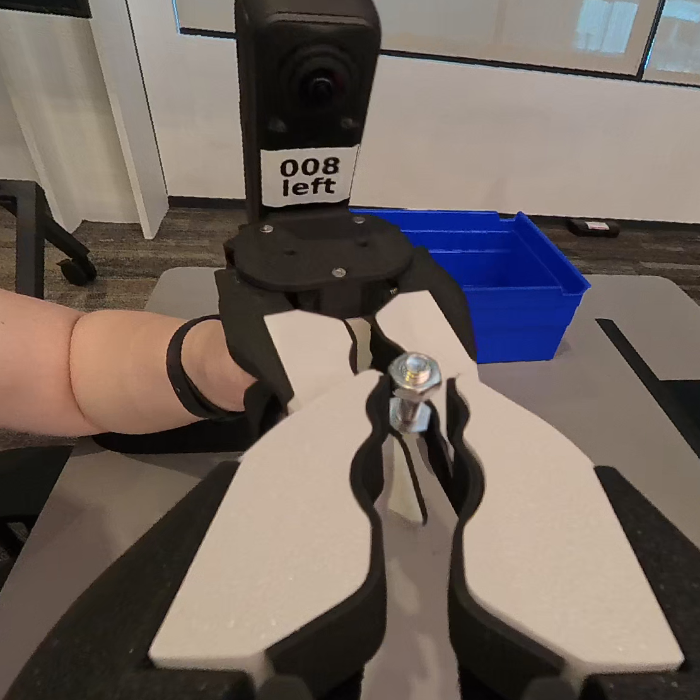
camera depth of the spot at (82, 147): 2.60 m.
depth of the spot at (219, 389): 0.34 m.
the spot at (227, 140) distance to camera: 2.80 m.
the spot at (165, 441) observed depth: 0.46 m.
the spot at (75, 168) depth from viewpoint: 2.64 m.
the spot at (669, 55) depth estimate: 2.68 m.
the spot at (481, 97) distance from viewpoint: 2.71 m.
